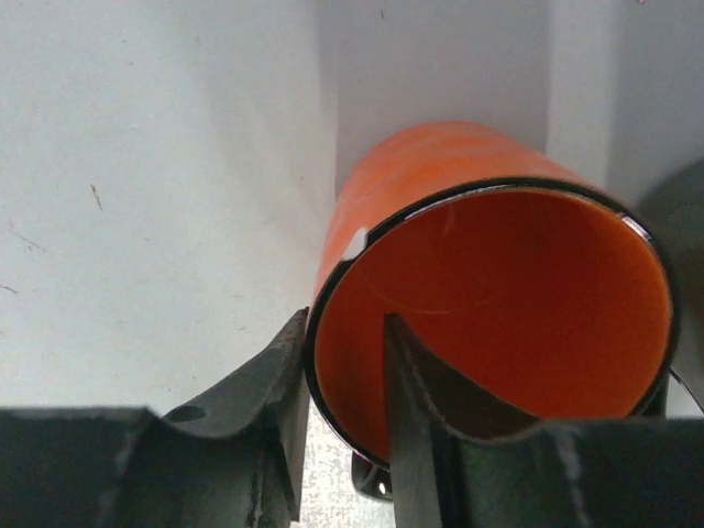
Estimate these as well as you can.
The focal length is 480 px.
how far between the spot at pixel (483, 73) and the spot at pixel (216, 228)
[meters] 0.12 meters.
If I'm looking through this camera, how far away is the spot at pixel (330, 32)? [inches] 6 inches.
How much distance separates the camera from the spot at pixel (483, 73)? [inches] 6 inches.
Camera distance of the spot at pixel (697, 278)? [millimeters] 142 millimeters.
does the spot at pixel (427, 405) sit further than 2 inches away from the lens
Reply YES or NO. YES.
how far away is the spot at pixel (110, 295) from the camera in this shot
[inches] 8 inches.
